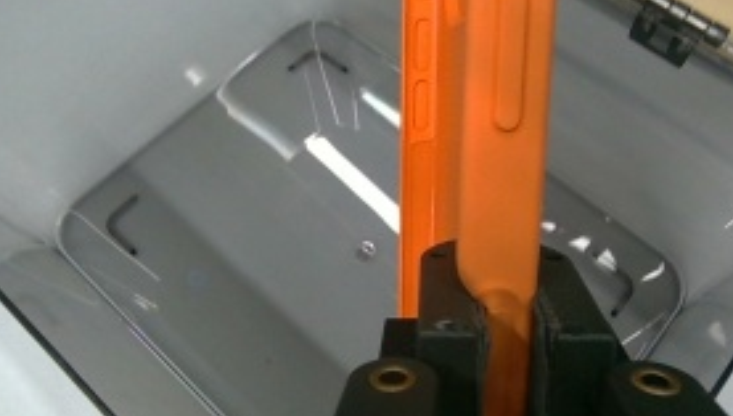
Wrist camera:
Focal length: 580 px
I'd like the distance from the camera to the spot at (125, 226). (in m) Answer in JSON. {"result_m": 0.258}
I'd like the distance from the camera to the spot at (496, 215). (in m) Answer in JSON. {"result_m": 0.076}
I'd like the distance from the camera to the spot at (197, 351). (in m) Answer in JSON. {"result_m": 0.229}
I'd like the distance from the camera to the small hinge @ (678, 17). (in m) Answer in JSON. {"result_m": 0.159}
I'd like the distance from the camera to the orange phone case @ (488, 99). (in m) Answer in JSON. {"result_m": 0.073}
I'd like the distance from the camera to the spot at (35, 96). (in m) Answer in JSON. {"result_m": 0.222}
